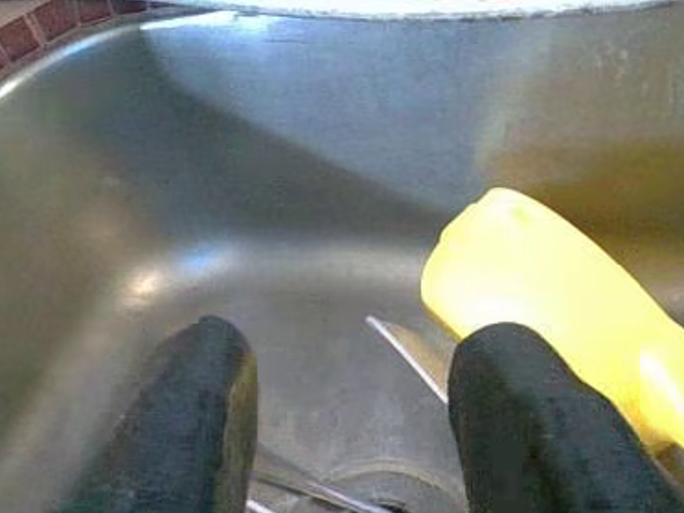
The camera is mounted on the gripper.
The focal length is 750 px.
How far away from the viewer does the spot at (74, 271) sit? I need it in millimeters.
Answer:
That's 357 millimeters.
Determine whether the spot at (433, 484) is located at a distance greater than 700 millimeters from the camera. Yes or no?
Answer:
no
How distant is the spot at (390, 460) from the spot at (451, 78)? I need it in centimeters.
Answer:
I get 15.5 centimeters.
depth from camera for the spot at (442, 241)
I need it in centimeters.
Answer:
26.7 centimeters.
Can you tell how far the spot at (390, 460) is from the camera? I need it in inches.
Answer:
About 12.3 inches from the camera.
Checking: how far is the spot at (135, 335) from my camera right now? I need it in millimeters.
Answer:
About 378 millimeters.
